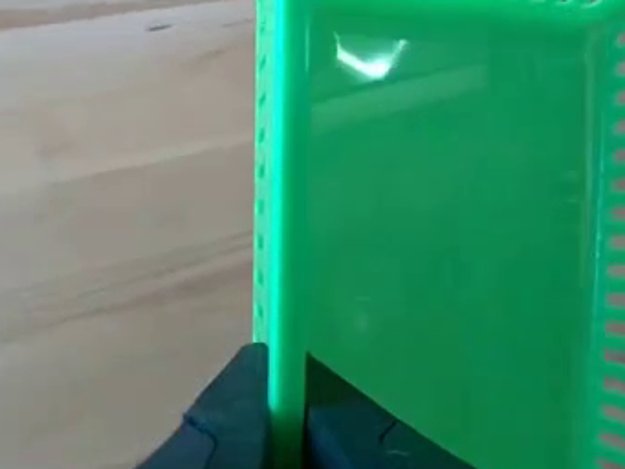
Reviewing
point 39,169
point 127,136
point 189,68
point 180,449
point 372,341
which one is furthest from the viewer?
point 189,68

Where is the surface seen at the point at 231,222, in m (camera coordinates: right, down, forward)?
(-0.041, -0.006, 0.299)

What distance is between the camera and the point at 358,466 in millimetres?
64

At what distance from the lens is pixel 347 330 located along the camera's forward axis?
7.59 inches

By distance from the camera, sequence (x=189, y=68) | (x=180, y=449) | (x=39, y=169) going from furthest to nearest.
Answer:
(x=189, y=68) → (x=39, y=169) → (x=180, y=449)

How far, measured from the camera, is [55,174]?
27.7cm

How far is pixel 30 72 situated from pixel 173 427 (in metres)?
0.19

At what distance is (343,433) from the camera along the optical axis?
7.1 centimetres

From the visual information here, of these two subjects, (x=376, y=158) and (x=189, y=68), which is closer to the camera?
(x=376, y=158)

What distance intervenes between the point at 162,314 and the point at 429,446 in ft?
0.72

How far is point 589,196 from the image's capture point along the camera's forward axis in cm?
22.7

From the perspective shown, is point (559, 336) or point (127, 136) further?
point (127, 136)

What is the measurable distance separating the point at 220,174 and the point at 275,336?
230mm

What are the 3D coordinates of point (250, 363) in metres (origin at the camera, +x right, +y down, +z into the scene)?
(-0.010, 0.021, 0.094)

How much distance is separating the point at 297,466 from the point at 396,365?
0.399ft

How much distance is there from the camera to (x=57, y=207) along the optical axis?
27.2 centimetres

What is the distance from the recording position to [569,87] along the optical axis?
225 mm

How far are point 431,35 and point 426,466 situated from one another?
168mm

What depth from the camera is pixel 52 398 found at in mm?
244

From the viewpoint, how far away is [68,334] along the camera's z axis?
0.26m

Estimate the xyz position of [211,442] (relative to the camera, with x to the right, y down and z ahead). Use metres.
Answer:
(-0.012, 0.024, 0.066)

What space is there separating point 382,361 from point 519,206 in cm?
7.3
